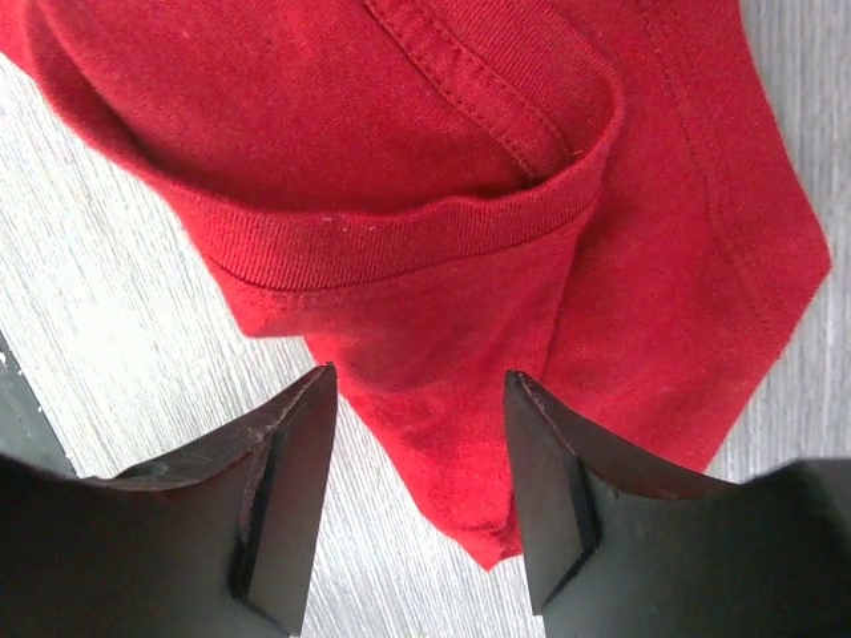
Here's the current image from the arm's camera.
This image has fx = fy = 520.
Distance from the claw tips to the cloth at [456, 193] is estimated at 6 centimetres.
